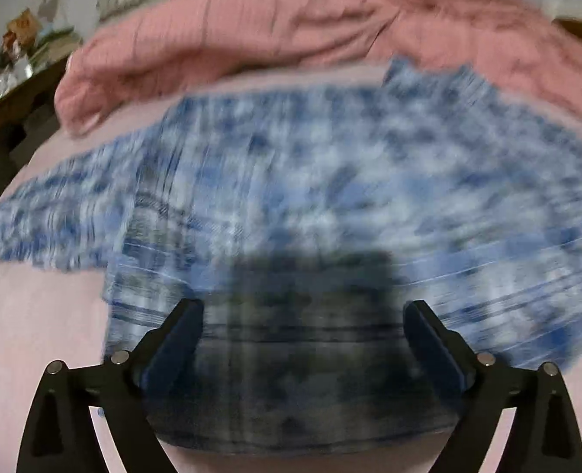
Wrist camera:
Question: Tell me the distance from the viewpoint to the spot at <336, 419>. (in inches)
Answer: It's about 3.6 inches away.

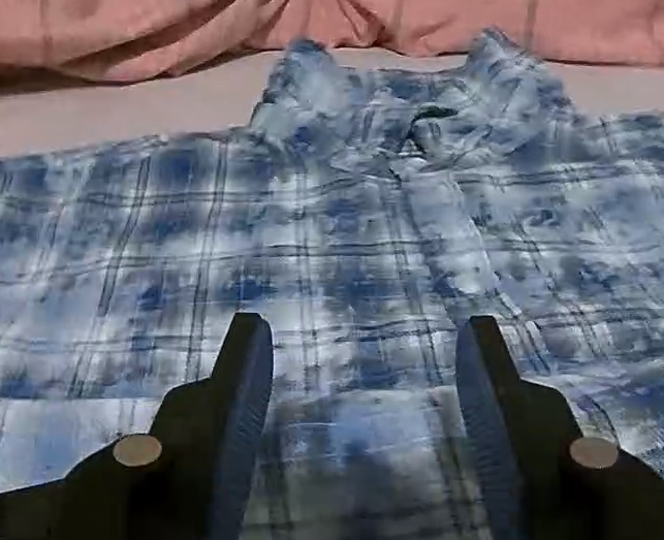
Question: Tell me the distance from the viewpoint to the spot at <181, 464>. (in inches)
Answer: It's about 3.2 inches away.

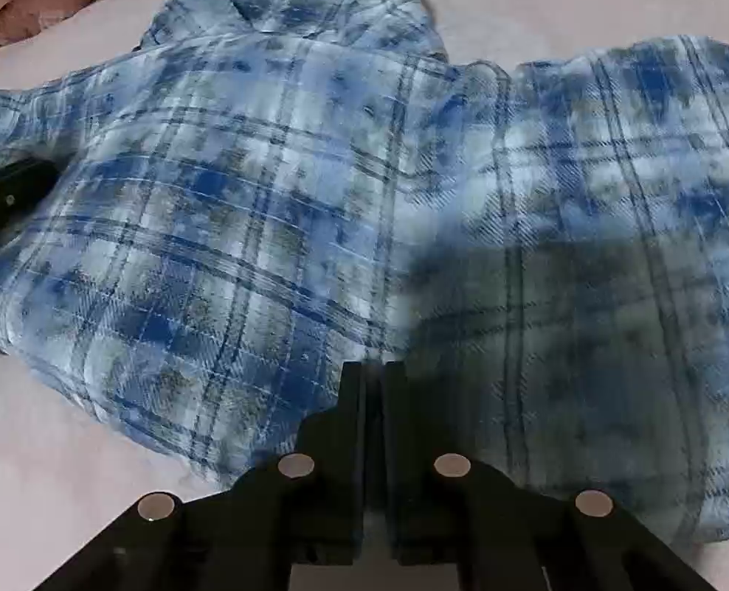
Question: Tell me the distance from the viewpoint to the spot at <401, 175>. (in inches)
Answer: It's about 6.1 inches away.

